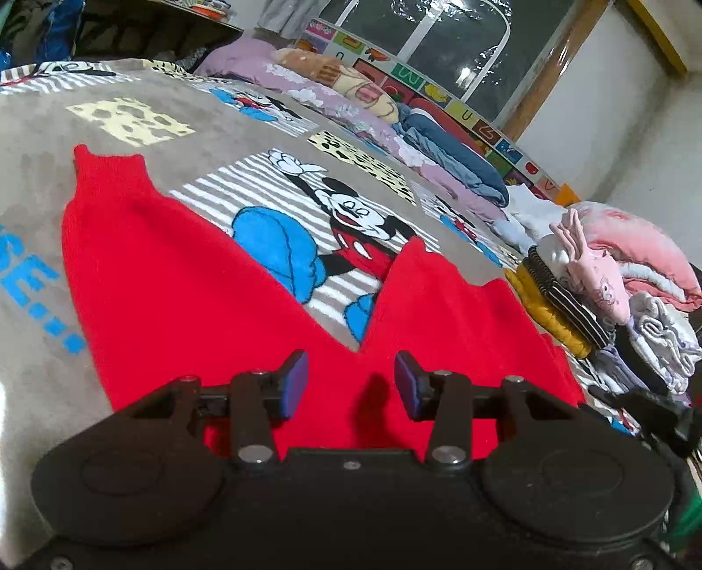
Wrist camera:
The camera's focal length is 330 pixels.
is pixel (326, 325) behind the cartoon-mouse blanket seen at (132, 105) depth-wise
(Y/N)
N
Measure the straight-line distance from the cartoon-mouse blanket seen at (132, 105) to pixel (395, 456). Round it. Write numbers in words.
Eighteen inches
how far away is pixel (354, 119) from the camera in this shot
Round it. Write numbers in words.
Forty-three inches
